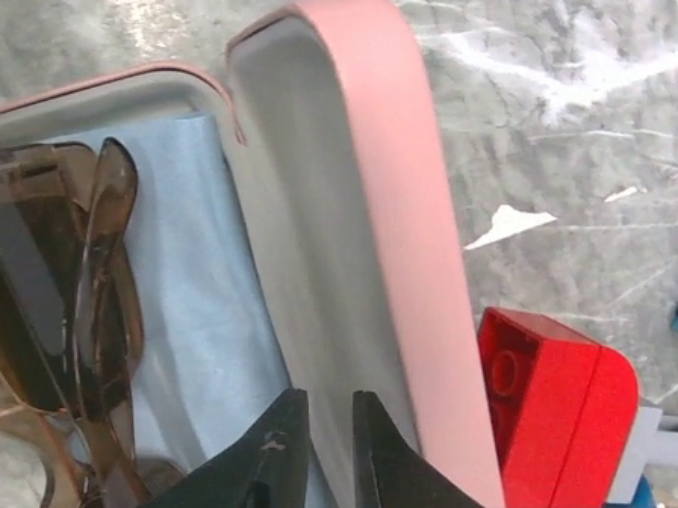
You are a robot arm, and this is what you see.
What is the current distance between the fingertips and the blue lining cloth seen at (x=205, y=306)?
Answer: approx 4.3 cm
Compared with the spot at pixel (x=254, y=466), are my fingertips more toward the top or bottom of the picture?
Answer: top
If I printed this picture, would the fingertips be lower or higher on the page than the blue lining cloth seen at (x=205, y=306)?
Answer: lower
